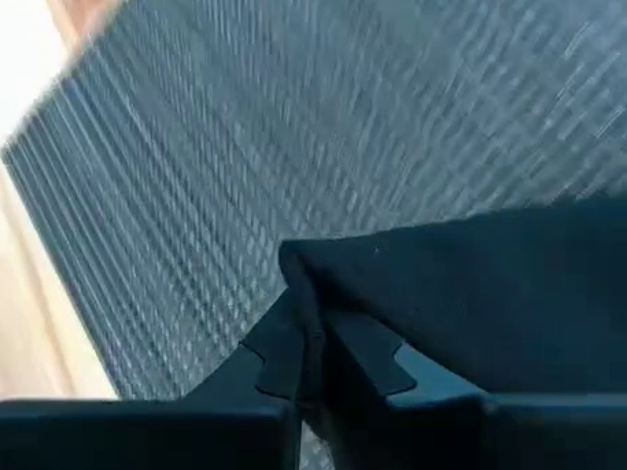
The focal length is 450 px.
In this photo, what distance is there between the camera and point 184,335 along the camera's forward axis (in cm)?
18.4

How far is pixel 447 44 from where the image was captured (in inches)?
5.62

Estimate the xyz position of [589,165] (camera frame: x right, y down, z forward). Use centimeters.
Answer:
(7.6, -1.9, 13.0)

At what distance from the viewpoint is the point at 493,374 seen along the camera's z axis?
140mm

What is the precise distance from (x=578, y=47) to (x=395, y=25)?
0.174 feet

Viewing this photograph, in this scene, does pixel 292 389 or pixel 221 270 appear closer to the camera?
pixel 292 389

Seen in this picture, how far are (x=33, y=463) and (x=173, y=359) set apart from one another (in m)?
0.162

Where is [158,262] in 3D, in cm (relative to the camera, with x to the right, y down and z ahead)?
(-6.7, 1.2, 18.9)

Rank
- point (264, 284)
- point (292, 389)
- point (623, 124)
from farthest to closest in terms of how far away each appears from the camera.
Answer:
point (264, 284), point (623, 124), point (292, 389)

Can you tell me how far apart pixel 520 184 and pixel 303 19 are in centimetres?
9.3

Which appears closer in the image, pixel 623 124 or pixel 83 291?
pixel 623 124

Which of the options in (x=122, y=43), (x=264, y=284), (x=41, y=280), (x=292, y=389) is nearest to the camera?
(x=292, y=389)

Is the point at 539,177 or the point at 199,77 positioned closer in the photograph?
the point at 539,177

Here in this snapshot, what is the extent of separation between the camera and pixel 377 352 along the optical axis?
7.3cm

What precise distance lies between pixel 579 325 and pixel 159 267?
15.3 cm

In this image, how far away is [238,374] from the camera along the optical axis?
6.4cm

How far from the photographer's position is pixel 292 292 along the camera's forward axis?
0.100m

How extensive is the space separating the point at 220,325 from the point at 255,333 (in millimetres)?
104

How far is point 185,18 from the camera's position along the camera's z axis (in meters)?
0.181

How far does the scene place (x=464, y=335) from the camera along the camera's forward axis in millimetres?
142

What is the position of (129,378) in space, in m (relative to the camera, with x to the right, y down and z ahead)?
(-0.084, 0.066, 0.197)

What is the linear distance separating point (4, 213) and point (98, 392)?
11.3cm

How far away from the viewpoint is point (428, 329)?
0.473 feet
